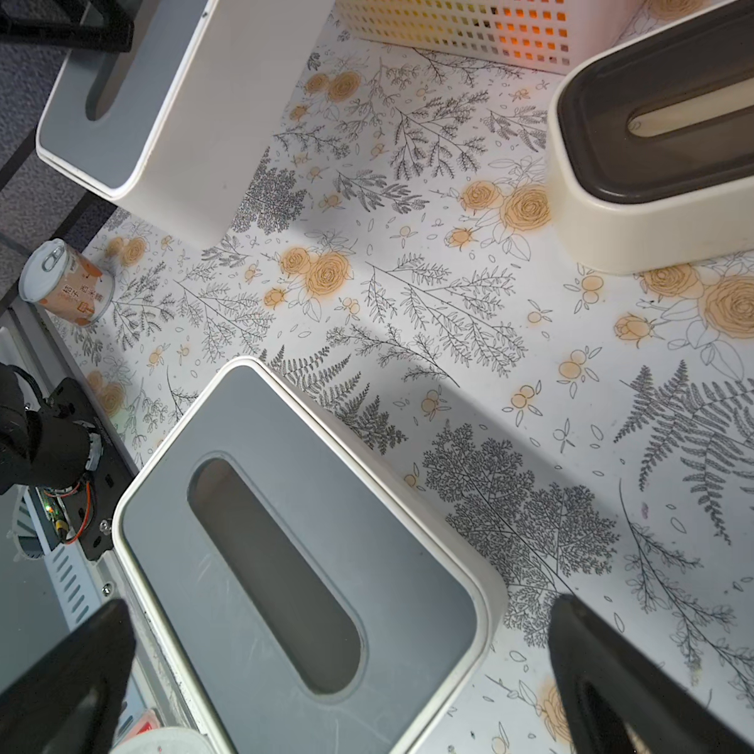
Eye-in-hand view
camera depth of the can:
0.460 metres.
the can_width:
0.067 metres.
